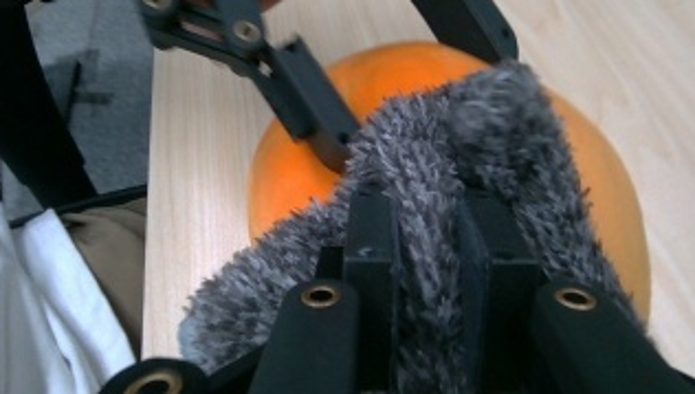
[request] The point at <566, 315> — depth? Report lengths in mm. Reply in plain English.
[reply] It's roughly 64 mm from the lens.
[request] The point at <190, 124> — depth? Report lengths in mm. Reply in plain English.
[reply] It's roughly 275 mm from the lens.
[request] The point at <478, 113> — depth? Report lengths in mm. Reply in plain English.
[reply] It's roughly 93 mm from the lens.
